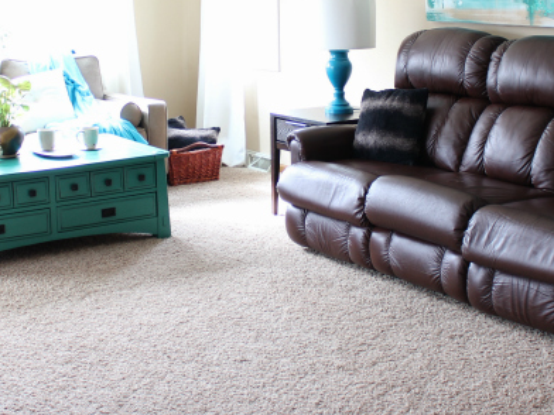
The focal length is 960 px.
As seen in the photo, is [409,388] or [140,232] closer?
[409,388]

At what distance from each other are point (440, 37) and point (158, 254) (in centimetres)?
179

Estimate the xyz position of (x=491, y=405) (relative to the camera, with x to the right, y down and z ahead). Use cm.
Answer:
(68, 63, 312)

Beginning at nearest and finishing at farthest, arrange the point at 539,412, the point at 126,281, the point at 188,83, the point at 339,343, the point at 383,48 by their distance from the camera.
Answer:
the point at 539,412, the point at 339,343, the point at 126,281, the point at 383,48, the point at 188,83

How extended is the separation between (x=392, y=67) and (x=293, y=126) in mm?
726

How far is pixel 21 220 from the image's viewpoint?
4.64m

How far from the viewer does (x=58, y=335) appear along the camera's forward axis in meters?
3.76

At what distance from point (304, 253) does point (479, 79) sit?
120 centimetres

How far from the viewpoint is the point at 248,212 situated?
18.4ft

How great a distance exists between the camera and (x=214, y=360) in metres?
3.50

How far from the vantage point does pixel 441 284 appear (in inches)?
156

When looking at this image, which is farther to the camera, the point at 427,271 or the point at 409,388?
the point at 427,271

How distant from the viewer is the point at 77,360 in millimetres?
3516

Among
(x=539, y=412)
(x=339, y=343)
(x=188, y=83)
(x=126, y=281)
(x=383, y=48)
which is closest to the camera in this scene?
(x=539, y=412)

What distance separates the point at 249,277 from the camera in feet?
14.5

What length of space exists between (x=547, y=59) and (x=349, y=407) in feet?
6.50

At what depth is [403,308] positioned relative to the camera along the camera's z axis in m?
3.99

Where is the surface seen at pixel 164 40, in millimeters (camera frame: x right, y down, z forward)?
(-844, -1257, 7135)

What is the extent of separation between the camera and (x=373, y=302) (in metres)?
4.07

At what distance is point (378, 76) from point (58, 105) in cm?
196

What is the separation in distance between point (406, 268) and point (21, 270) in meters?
1.81

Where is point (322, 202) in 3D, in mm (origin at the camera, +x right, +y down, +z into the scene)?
(213, -25, 4476)

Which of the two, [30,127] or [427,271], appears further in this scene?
[30,127]
